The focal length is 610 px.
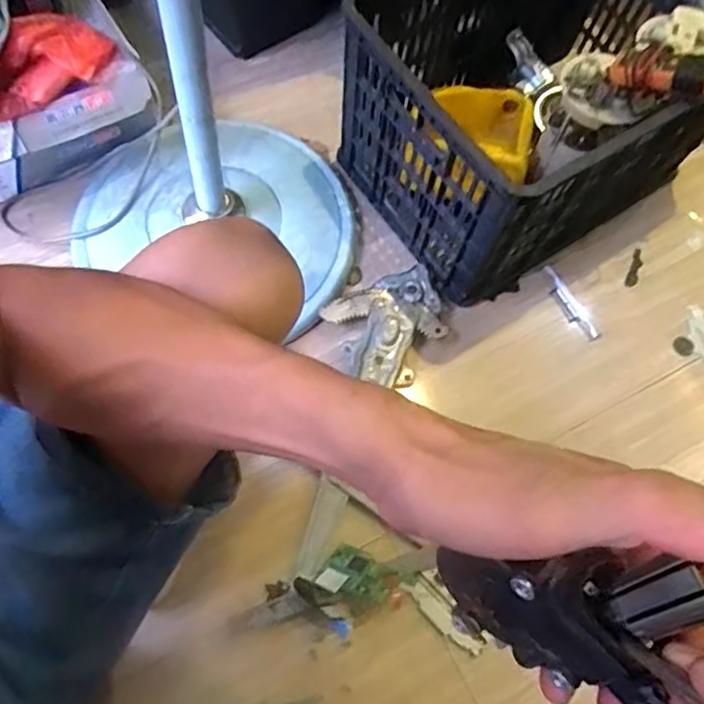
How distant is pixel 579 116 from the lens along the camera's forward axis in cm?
74.7

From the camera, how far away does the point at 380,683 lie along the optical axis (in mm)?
696

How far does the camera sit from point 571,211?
2.575 ft

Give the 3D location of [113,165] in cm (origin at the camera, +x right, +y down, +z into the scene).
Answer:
(-35.1, -27.6, 88.8)

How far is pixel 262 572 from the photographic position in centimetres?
71.1

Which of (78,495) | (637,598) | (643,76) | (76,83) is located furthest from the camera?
(76,83)

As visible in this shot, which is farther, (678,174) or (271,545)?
(678,174)

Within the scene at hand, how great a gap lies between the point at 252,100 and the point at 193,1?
0.467 metres

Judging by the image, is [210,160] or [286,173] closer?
[210,160]

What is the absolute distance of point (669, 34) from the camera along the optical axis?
2.370 feet

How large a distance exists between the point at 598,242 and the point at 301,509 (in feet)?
1.932

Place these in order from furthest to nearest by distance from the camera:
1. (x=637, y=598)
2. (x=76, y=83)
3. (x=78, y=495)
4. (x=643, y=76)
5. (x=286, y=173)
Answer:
(x=286, y=173)
(x=76, y=83)
(x=643, y=76)
(x=78, y=495)
(x=637, y=598)

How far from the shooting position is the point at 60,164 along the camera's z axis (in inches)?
34.60

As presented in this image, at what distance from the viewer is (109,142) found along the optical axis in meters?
0.874

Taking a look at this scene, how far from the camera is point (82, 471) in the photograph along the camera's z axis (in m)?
0.351

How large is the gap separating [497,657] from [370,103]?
688mm

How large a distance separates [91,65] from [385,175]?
1.340 ft

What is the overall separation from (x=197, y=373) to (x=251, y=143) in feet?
2.370

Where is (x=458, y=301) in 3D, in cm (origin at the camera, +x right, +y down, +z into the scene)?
(15.2, -7.3, 86.1)

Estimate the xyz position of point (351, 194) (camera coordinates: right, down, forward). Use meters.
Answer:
(-0.002, -0.243, 0.930)

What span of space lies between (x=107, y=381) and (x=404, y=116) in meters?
0.557

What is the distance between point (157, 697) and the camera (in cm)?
66.9

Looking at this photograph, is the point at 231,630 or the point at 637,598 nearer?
the point at 637,598
